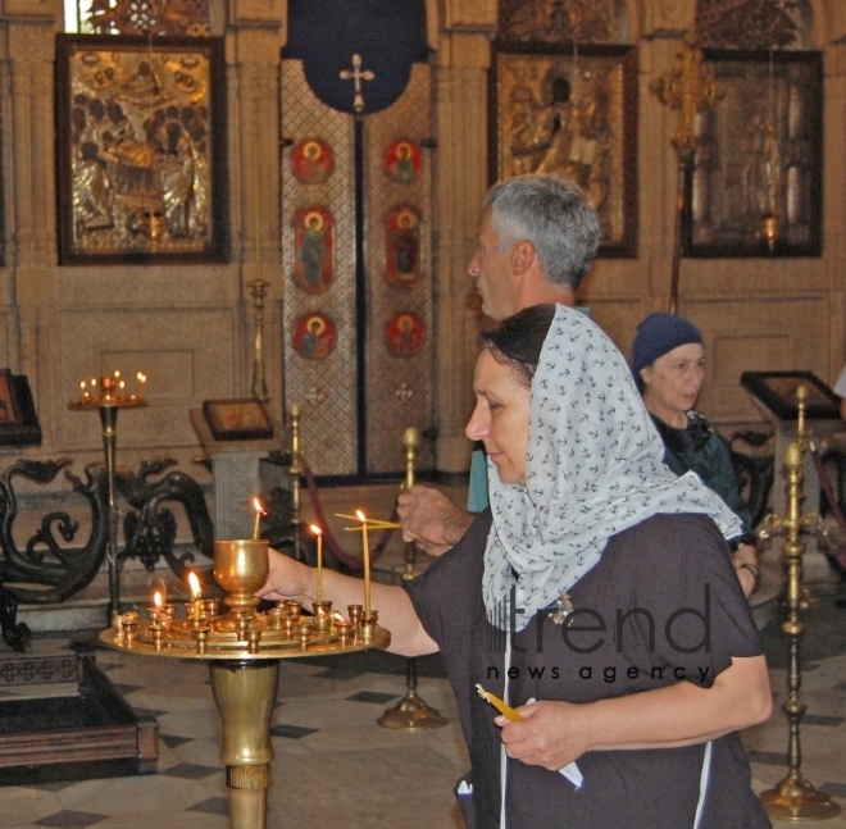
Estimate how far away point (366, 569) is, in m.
4.793
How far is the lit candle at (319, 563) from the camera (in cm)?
481.3
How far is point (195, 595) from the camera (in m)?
4.684
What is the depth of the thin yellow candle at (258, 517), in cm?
481.3
